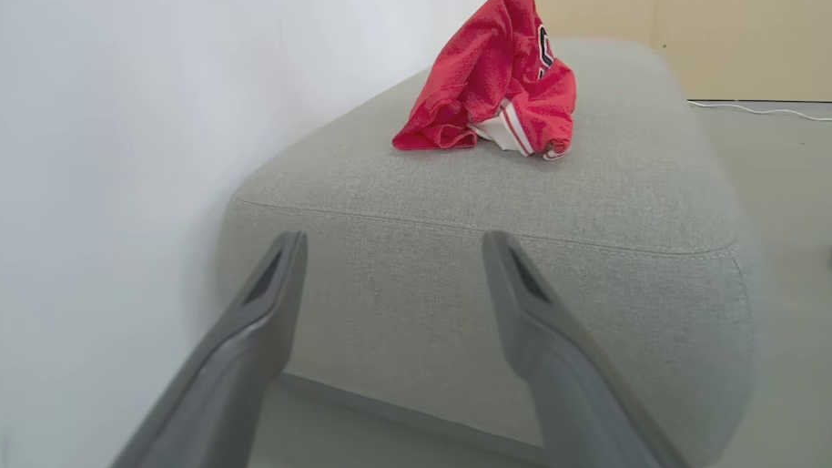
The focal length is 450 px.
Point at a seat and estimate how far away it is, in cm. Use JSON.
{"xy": [595, 203], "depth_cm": 36.1}
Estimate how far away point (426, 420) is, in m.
0.467
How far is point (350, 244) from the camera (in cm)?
41.6
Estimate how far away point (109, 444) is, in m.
0.460
